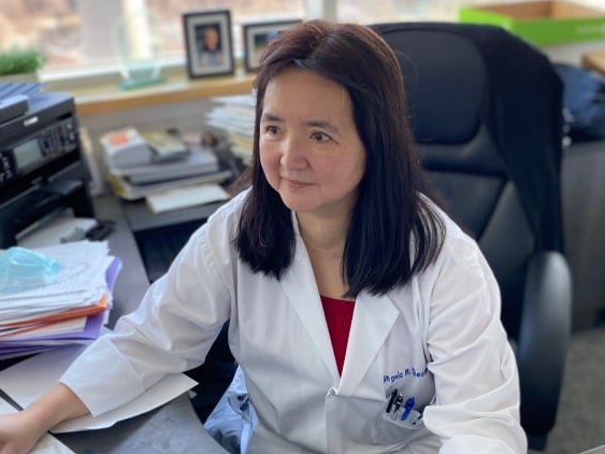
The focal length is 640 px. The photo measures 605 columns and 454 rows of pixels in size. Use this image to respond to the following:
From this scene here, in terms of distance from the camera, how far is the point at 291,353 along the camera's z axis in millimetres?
999

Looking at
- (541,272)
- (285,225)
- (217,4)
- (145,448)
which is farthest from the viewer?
(217,4)

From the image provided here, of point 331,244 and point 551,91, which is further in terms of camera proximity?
point 551,91

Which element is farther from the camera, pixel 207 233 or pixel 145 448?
pixel 207 233

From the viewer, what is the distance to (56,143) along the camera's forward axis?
134 cm

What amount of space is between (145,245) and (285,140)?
0.84 m

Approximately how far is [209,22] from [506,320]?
1.23m

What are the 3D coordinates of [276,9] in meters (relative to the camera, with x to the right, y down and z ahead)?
(-0.09, -0.76, 2.22)

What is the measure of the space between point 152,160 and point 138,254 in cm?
40

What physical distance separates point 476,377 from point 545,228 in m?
0.58

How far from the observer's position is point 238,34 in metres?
2.14

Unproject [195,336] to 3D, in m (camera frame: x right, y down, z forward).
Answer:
(-0.17, 0.17, 1.01)

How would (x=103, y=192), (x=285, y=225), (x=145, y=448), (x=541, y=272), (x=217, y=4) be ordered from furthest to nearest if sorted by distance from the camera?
(x=217, y=4) → (x=103, y=192) → (x=541, y=272) → (x=285, y=225) → (x=145, y=448)

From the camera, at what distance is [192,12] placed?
1916mm

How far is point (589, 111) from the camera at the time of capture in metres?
2.07

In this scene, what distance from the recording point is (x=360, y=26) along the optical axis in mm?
906

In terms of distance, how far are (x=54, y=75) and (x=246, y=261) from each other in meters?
1.30

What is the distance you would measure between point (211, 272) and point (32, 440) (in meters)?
0.34

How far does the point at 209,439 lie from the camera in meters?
0.84

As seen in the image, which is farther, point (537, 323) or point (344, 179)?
point (537, 323)

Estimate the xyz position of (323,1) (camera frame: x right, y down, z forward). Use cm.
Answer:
(7, -76, 216)

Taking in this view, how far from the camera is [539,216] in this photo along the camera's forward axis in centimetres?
132

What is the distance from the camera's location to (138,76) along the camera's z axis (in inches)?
79.4
